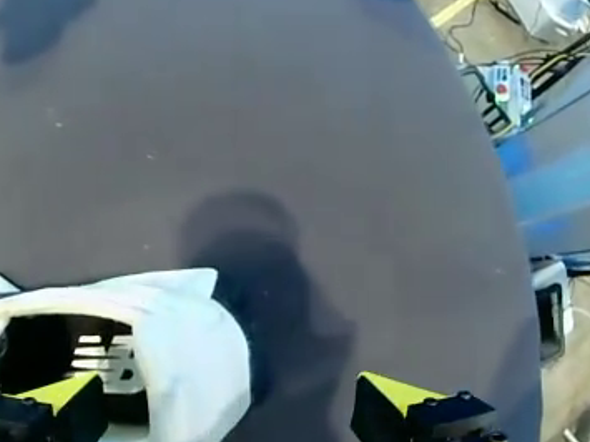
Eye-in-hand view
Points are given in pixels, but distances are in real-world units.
Input: How far is the point at x=318, y=304 located from the point at x=409, y=27?
Output: Approximately 23.9 centimeters
Input: Range to the point at x=482, y=253?
Output: Approximately 22.9 centimeters
Input: How far does the camera sit from the point at x=398, y=253?
Output: Approximately 21.8 centimeters
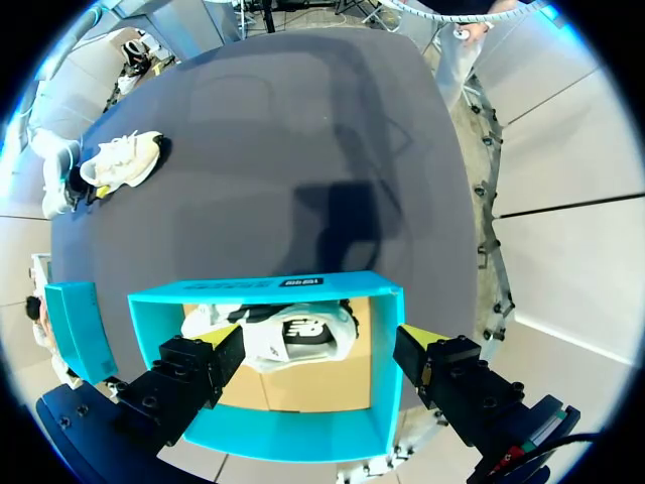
Input: How far is the point at x=330, y=179 located from the point at x=206, y=277?
Output: Approximately 28.4 centimeters
Input: Range to the point at x=197, y=182?
Output: Approximately 35.1 centimeters
Input: How far does the camera sit from the point at x=487, y=197?
Output: Approximately 112.4 centimeters
